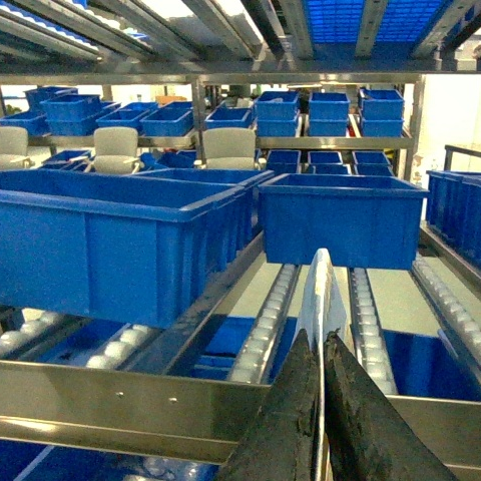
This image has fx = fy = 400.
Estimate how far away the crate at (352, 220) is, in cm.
82.0
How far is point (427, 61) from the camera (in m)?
1.041
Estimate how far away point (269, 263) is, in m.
0.880
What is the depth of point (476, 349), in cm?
53.5
